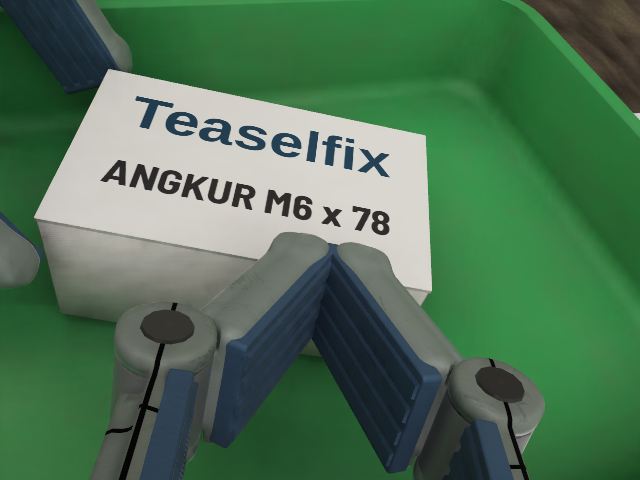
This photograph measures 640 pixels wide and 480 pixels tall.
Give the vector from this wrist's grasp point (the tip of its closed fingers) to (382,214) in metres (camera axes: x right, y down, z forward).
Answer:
(0.017, -0.021, 0.043)

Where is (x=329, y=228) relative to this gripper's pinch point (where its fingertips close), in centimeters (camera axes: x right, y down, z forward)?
(0.2, -1.7, 3.6)

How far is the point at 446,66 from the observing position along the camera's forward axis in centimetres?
28.8

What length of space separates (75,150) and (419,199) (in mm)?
96

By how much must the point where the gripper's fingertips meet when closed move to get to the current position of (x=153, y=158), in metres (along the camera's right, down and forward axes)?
(-0.046, -0.036, 0.039)

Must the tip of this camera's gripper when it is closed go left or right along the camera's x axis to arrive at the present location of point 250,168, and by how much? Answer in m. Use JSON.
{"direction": "left", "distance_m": 0.020}

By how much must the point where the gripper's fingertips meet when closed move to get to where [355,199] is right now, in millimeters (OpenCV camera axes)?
(10, -25, 45)

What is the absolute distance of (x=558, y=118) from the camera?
10.07 inches

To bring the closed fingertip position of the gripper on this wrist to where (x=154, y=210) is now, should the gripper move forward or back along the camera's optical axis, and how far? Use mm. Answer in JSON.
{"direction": "forward", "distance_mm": 29}

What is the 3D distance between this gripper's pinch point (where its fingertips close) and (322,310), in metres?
0.001

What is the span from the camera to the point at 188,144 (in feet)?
0.563

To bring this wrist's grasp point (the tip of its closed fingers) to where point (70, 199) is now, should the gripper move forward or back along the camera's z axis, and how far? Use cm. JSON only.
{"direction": "forward", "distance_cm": 2.6}

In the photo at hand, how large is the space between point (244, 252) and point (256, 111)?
0.054 m

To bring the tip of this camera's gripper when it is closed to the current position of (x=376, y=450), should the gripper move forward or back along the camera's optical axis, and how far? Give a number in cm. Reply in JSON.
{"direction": "back", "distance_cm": 1.9}

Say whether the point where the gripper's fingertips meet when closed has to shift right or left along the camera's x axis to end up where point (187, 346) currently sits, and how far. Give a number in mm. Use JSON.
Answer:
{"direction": "left", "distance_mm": 19}

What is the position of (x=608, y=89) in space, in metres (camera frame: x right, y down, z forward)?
(0.114, -0.059, 0.240)

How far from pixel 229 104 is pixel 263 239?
5.2cm

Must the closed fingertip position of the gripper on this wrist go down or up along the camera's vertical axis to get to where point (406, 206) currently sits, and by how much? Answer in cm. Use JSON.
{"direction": "up", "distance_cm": 2.3}

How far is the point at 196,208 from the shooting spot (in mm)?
158

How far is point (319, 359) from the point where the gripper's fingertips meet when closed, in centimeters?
6.9
